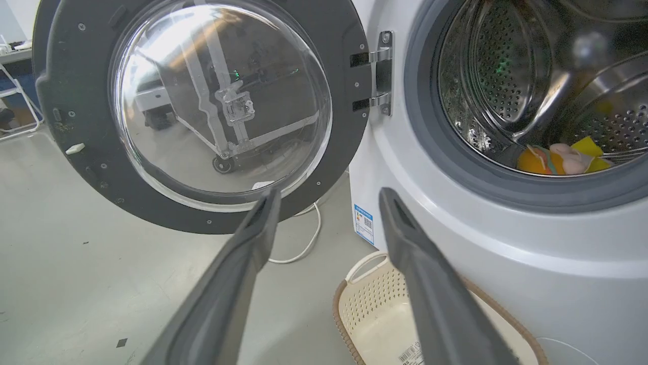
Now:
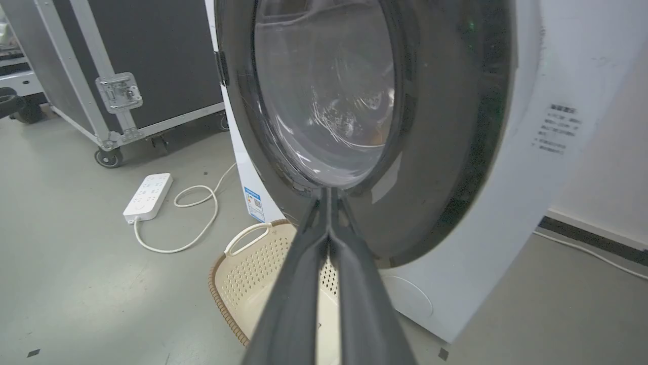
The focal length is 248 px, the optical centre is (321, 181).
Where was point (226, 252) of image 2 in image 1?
[347, 280]
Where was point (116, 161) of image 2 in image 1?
[229, 168]
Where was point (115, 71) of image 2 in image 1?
[237, 91]
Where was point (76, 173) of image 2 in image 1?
[197, 176]
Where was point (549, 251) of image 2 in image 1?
out of view
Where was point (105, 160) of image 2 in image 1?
[220, 166]
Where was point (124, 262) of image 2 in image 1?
hidden
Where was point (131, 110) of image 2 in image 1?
[245, 122]
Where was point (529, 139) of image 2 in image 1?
out of view
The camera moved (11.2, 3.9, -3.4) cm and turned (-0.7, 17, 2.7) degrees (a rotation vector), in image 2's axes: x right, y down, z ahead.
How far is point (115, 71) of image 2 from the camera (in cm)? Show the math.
In image 1: (237, 91)
Lens distortion: too large to triangulate
Estimated depth ≈ 85.5 cm
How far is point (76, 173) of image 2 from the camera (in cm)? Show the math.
In image 1: (197, 176)
Lens distortion: too large to triangulate
Estimated depth ≈ 106.5 cm
